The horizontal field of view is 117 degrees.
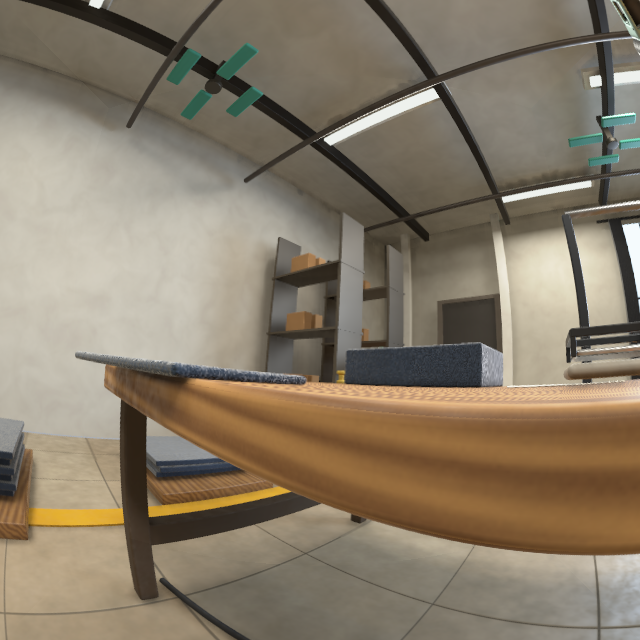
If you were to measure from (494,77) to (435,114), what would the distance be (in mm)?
885

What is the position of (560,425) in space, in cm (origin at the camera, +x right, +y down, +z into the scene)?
(11.0, 4.8, 10.8)

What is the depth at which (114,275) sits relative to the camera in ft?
8.73

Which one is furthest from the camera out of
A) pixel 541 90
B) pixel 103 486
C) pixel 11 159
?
pixel 541 90

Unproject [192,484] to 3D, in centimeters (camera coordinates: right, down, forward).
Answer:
(-77.0, 99.4, 160.2)

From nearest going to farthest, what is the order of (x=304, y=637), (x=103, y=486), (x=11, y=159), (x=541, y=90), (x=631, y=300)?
1. (x=304, y=637)
2. (x=103, y=486)
3. (x=11, y=159)
4. (x=541, y=90)
5. (x=631, y=300)

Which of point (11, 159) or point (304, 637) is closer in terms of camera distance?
point (304, 637)

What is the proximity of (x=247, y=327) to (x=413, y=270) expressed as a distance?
3.79 m

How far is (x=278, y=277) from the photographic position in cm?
380.7

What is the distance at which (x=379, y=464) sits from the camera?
0.17 m

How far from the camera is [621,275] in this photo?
322.6cm

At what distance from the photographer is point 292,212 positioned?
4.66m

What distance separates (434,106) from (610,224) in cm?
359.3

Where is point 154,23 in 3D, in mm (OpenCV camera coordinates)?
(-1580, -2831, 1710)

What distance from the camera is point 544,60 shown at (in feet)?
5.77

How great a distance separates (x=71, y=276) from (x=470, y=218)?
6.10 metres

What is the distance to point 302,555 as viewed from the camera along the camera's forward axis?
1.08 metres

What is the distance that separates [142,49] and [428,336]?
619.9cm

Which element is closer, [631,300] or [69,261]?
[69,261]

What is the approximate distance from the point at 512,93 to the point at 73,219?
4.79 metres

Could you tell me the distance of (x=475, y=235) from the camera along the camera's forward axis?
5326 millimetres

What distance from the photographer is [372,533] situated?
1.31 meters

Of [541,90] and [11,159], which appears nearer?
[11,159]
